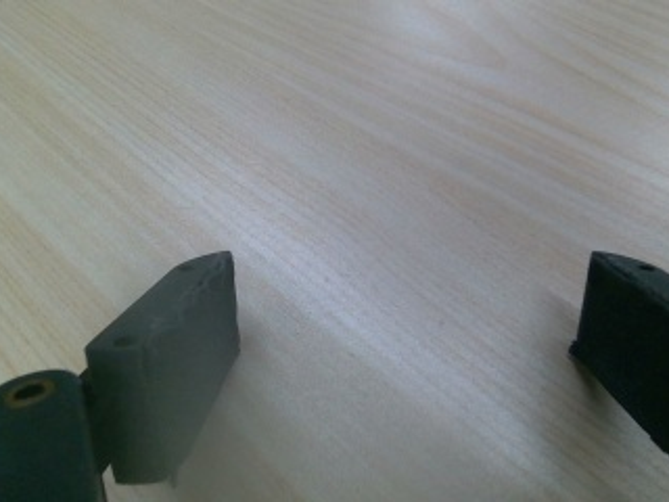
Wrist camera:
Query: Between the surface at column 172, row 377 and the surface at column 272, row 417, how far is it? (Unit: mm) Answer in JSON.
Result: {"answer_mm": 37}
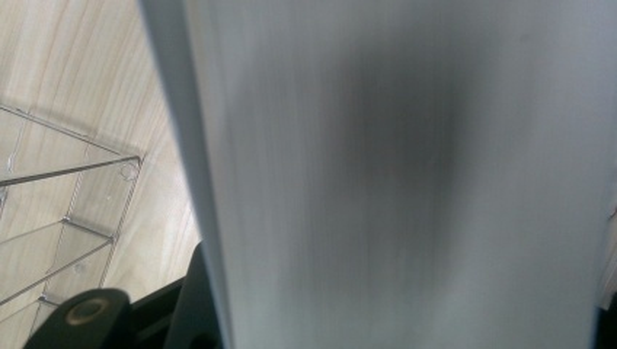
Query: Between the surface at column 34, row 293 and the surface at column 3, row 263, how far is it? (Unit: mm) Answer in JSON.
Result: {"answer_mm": 36}
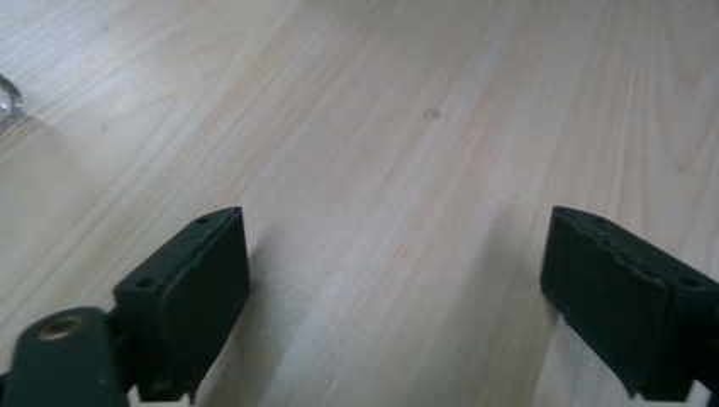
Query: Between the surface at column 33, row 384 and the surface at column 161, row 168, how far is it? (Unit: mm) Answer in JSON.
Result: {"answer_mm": 84}
